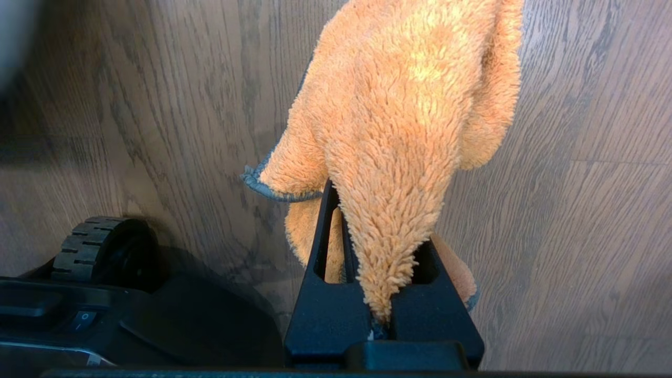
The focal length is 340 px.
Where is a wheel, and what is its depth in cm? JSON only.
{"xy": [105, 252], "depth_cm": 41.6}
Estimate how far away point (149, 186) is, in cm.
47.6
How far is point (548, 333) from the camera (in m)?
0.502
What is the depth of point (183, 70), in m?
0.403
